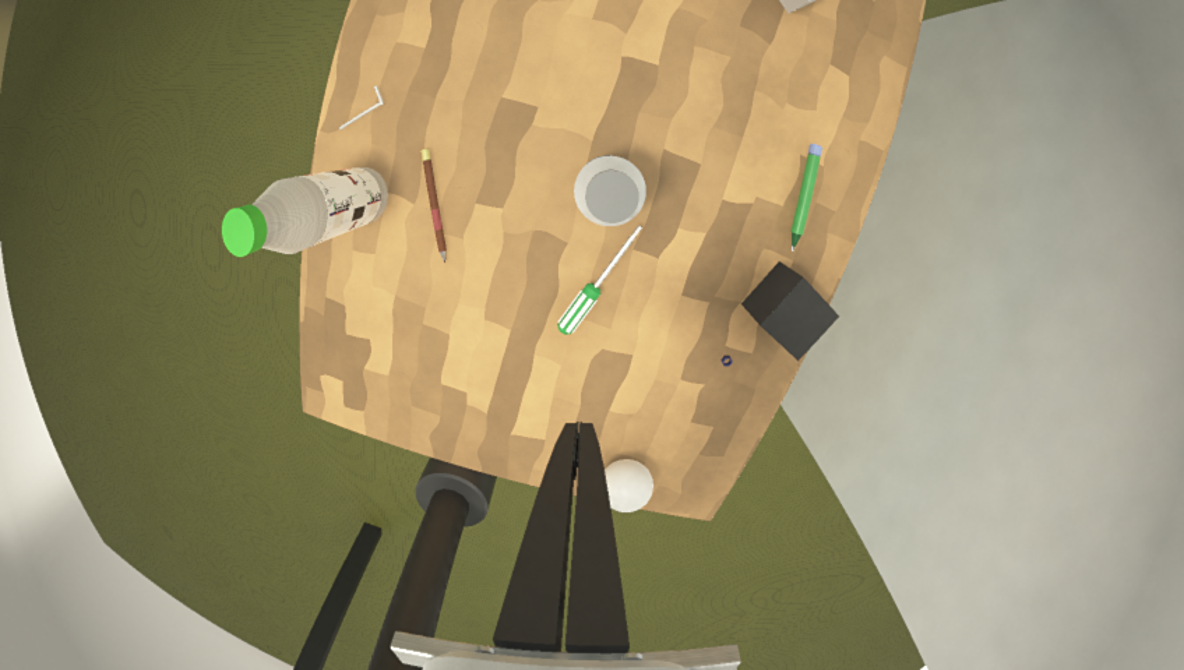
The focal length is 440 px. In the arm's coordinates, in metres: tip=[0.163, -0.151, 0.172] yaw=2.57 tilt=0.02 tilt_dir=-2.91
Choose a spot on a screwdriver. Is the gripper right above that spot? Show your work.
Screwdriver: at (589, 293)
Spot straight below the gripper: (588, 287)
Error right in the image ≈ 0.001 m
Error up in the image ≈ -0.005 m
Image right, in the arm's axes = (cos(yaw), sin(yaw)) = (cos(2.57), sin(2.57)) = (-0.841, 0.541)
Image up, in the arm's axes = (-sin(yaw), cos(yaw)) = (-0.541, -0.841)
Move = error right · image right + error up · image up = 0.001 · (-0.841, 0.541) + (-0.005) · (-0.541, -0.841) = (0.002, 0.005) m
New position = tip + move = (0.163, -0.151) + (0.002, 0.005) = (0.165, -0.146) m
Length of the move = √(0.002² + 0.005²) = 0.005 m
Lined up (within 0.02 m)? 0.005 < 0.02, so yes
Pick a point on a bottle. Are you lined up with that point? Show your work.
Bottle: at (609, 190)
Spot straight below the gripper: (588, 287)
Error right in the image ≈ 0.015 m
Error up in the image ≈ 0.091 m
Image right, in the arm's axes = (cos(yaw), sin(yaw)) = (cos(2.57), sin(2.57)) = (-0.841, 0.541)
Image up, in the arm's axes = (-sin(yaw), cos(yaw)) = (-0.541, -0.841)
Move = error right · image right + error up · image up = 0.015 · (-0.841, 0.541) + 0.091 · (-0.541, -0.841) = (-0.062, -0.068) m
New position = tip + move = (0.163, -0.151) + (-0.062, -0.068) = (0.101, -0.219) m
Length of the move = √((-0.062)² + (-0.068)²) = 0.092 m
Lined up (within 0.02 m)? 0.092 ≥ 0.02, so no
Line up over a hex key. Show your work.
Hex key: at (367, 110)
Spot straight below the gripper: (588, 287)
Error right in the image ≈ -0.194 m
Error up in the image ≈ 0.168 m
Image right, in the arm's axes = (cos(yaw), sin(yaw)) = (cos(2.57), sin(2.57)) = (-0.841, 0.541)
Image up, in the arm's axes = (-sin(yaw), cos(yaw)) = (-0.541, -0.841)
Move = error right · image right + error up · image up = -0.194 · (-0.841, 0.541) + 0.168 · (-0.541, -0.841) = (0.072, -0.246) m
New position = tip + move = (0.163, -0.151) + (0.072, -0.246) = (0.235, -0.397) m
Length of the move = √(0.072² + (-0.246)²) = 0.256 m
Lined up before the move (within 0.02 m)? 0.256 ≥ 0.02, so no
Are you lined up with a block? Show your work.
Block: at (789, 310)
Spot straight below the gripper: (588, 287)
Error right in the image ≈ 0.166 m
Error up in the image ≈ -0.006 m
Image right, in the arm's axes = (cos(yaw), sin(yaw)) = (cos(2.57), sin(2.57)) = (-0.841, 0.541)
Image up, in the arm's axes = (-sin(yaw), cos(yaw)) = (-0.541, -0.841)
Move = error right · image right + error up · image up = 0.166 · (-0.841, 0.541) + (-0.006) · (-0.541, -0.841) = (-0.136, 0.095) m
New position = tip + move = (0.163, -0.151) + (-0.136, 0.095) = (0.027, -0.056) m
Length of the move = √((-0.136)² + 0.095²) = 0.166 m
Lined up (within 0.02 m)? 0.166 ≥ 0.02, so no
